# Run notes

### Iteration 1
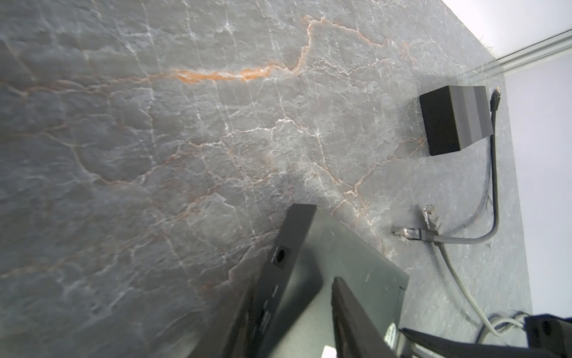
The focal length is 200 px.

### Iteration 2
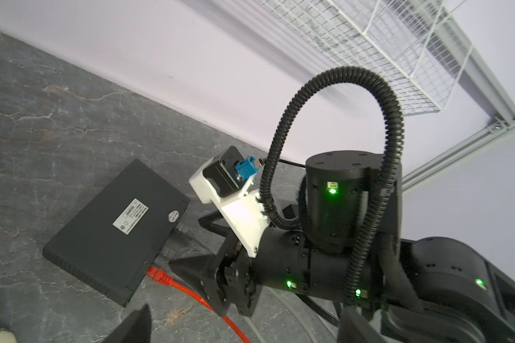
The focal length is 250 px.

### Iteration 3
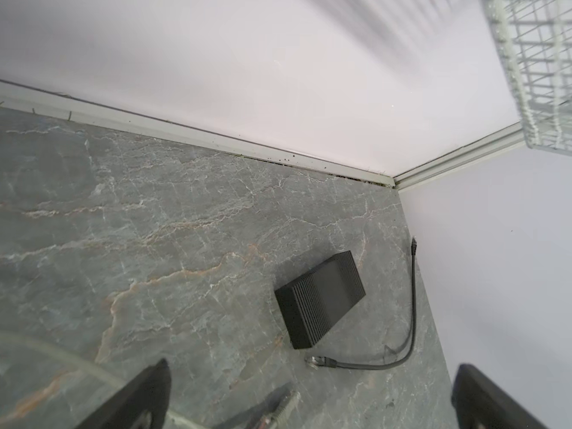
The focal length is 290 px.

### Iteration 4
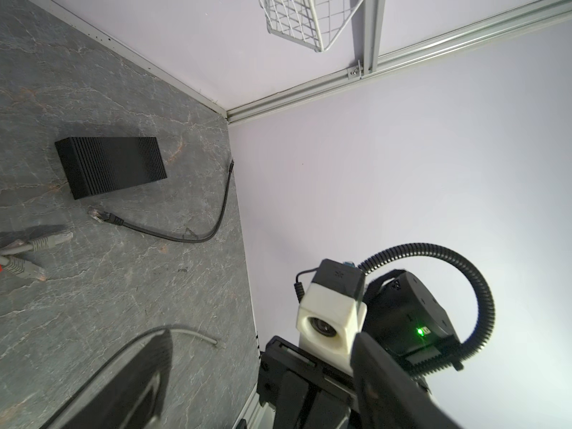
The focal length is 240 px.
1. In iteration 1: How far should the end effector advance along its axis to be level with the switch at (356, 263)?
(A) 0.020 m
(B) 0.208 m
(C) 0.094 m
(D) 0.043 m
A
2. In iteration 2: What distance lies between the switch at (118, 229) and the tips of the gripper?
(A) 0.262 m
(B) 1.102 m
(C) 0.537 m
A
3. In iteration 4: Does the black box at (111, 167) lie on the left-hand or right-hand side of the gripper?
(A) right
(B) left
B
